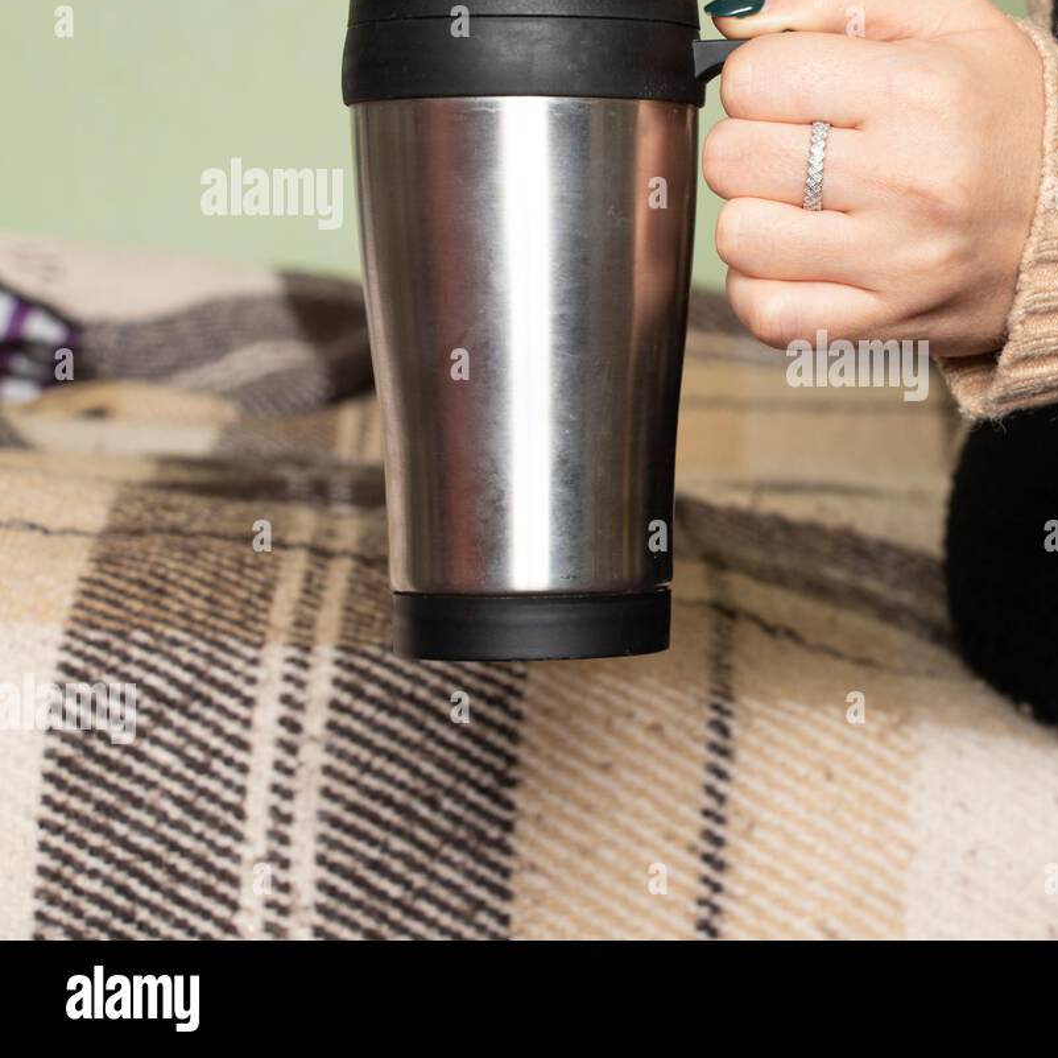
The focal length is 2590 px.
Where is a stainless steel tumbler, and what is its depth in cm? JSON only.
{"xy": [529, 271], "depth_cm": 60.7}
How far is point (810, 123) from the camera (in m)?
0.62
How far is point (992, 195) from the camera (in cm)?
63.5
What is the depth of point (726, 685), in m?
0.78
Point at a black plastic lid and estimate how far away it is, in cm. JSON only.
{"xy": [521, 8], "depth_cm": 60.1}
